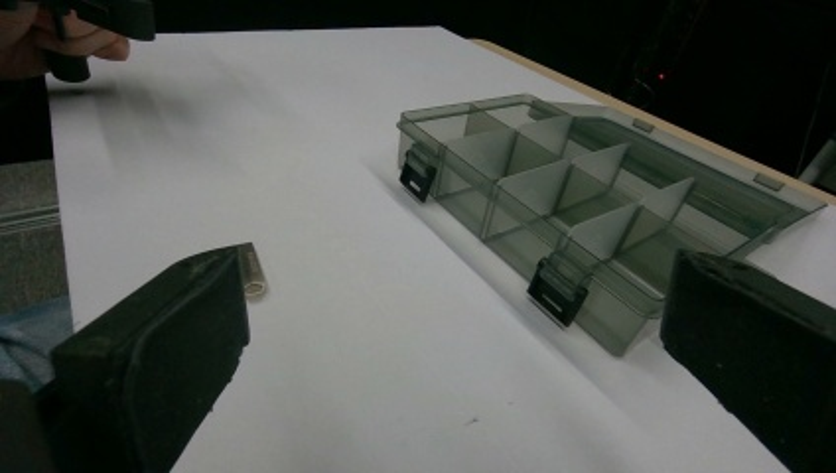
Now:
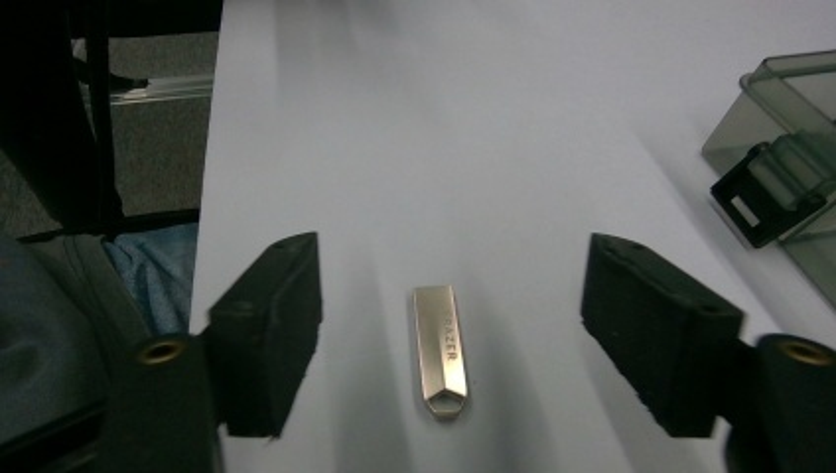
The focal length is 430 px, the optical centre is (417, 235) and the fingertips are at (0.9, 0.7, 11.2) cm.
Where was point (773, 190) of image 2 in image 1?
[417, 169]
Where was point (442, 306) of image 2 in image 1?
[248, 251]
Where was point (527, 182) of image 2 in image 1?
[297, 192]
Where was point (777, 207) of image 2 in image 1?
[421, 178]
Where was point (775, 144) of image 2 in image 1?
[412, 149]
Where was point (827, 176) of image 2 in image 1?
[431, 157]
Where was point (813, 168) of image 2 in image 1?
[426, 155]
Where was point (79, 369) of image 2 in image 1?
out of view
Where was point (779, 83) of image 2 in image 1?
[408, 122]
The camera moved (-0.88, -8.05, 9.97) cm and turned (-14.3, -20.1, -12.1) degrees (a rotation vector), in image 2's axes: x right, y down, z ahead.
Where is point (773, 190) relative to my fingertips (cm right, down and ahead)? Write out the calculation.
Same point in image 1: (417, 169)
Lens distortion: small
Without the rotation = (417, 169) rotated by (14.3, 20.1, 12.1) degrees = (609, 62)
Disparity in x = 609 - 773 = -164 px
Pixels from centre = 609 - 417 = 192 px
Depth = (focal length × move right - pixels from centre × move ahead) / disparity = (430 × (-0.88) - 192 × 9.97) / (-164) = (-378.4 - 1914.24) / (-164) = -2292.64 / (-164) = 14.0 cm
Right of the camera = (x - centre x) × depth / focal length = (773 - 417) × 14.0 / 430 = 11.6 cm
Down from the camera = (y - centre y) × depth / focal length = (190 - 235) × 14.0 / 430 = -1.5 cm
Offset = (right, down, depth) - fingertips = (11.6, -1.5, 14.0) - (0.9, 0.7, 11.2) = (10.7, -2.2, 2.8) cm
Between the fingers? no
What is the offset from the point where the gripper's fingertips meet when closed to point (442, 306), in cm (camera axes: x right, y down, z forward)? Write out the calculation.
Same point in image 1: (248, 251)
Lens distortion: small
Without the rotation = (248, 251) rotated by (14.3, 20.1, 12.1) degrees = (416, 126)
Disparity in y = 126 - 306 = -180 px
Pixels from centre = 126 - 235 = -109 px
Depth = (focal length × move down - pixels from centre × move ahead) / disparity = (430 × (-8.05) - (-109) × 9.97) / (-180) = (-3461.5 - (-1086.73)) / (-180) = -2374.77 / (-180) = 13.2 cm
Right of the camera = (x - centre x) × depth / focal length = (442 - 417) × 13.2 / 430 = 0.8 cm
Down from the camera = (y - centre y) × depth / focal length = (306 - 235) × 13.2 / 430 = 2.2 cm
Offset = (right, down, depth) - fingertips = (0.8, 2.2, 13.2) - (0.9, 0.7, 11.2) = (-0.1, 1.5, 2.0) cm
Between the fingers? no
